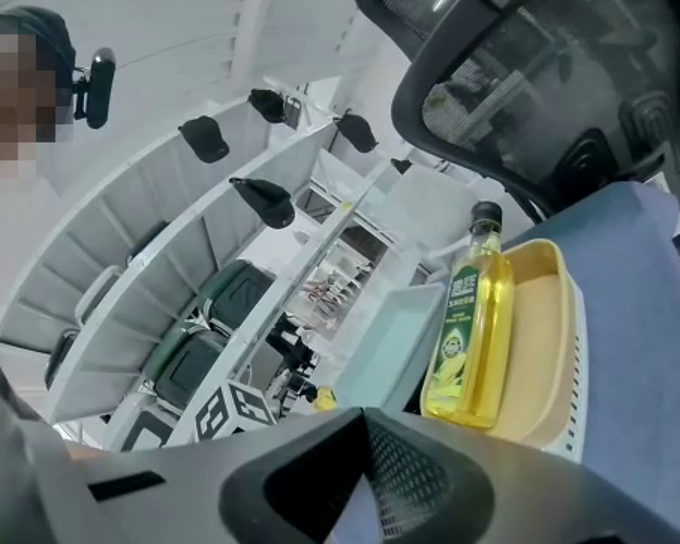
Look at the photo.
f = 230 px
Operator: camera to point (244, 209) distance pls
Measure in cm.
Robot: Looks like 114.3 centimetres.
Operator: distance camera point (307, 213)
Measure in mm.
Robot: Around 4139 millimetres.
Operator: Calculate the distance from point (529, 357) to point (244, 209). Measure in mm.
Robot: About 1260 millimetres, straight-line.
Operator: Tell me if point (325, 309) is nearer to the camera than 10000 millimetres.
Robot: yes
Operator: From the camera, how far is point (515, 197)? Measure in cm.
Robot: The camera is 57.5 centimetres from point (515, 197).
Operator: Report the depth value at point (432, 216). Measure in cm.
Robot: I'd say 103.7 centimetres.
